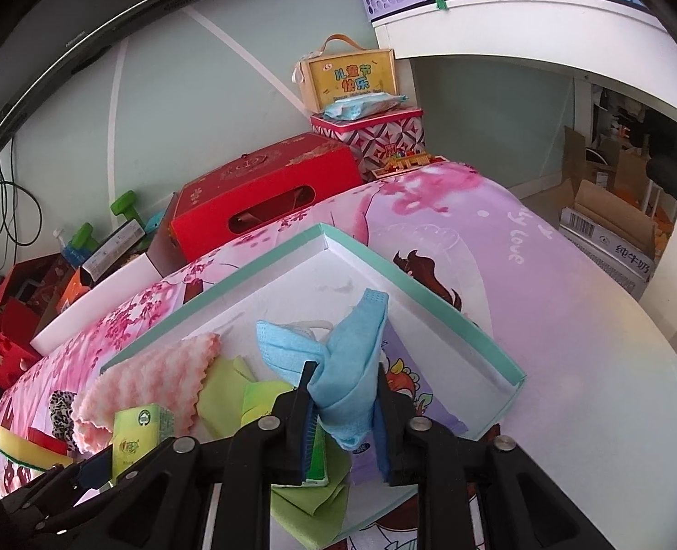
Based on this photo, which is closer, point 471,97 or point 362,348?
point 362,348

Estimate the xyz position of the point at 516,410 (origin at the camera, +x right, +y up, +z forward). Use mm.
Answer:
(106, -78, 128)

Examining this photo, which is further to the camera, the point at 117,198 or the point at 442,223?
the point at 117,198

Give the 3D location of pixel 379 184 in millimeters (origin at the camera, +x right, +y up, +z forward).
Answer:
(58, 127, 379)

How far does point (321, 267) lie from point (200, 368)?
0.476ft

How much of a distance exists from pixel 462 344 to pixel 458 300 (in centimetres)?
4.7

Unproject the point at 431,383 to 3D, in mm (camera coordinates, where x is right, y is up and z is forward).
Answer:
(57, -66, 158)

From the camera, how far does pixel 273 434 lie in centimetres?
6.9

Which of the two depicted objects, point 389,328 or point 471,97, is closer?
point 389,328

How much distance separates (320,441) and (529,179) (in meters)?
1.373

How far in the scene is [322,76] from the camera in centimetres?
48.4

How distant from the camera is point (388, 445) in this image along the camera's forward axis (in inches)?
2.66

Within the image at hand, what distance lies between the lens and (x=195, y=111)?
0.511 m

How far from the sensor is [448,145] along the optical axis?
80.3cm

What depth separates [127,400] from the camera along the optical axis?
14.0cm

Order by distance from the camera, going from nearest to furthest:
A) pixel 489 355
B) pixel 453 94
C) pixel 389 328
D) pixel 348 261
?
pixel 489 355, pixel 389 328, pixel 348 261, pixel 453 94

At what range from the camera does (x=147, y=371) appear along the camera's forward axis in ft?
0.529

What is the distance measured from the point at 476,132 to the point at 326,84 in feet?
1.956

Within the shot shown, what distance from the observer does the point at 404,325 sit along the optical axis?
19.7cm

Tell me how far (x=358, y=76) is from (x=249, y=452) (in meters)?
0.664

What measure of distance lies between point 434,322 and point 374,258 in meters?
0.072

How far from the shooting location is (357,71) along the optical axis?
19.59 inches

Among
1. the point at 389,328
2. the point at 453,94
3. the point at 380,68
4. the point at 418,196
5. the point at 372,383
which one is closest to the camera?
the point at 372,383
